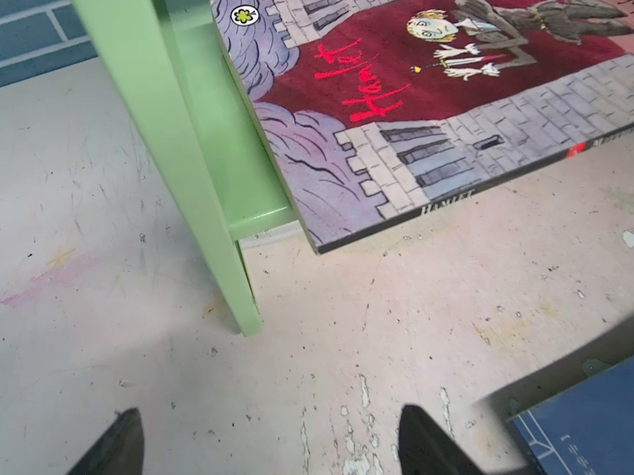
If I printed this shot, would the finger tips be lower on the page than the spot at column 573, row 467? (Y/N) N.
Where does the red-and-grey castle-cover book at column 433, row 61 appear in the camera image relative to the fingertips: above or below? In the camera image, the red-and-grey castle-cover book at column 433, row 61 is above the fingertips.
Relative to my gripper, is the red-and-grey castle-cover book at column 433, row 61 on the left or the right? I'd say right.
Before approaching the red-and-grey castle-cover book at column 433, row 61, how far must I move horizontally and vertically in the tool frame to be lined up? Go 7.3 centimetres right and 7.5 centimetres up.
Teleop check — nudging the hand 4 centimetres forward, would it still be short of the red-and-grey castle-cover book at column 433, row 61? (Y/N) Y
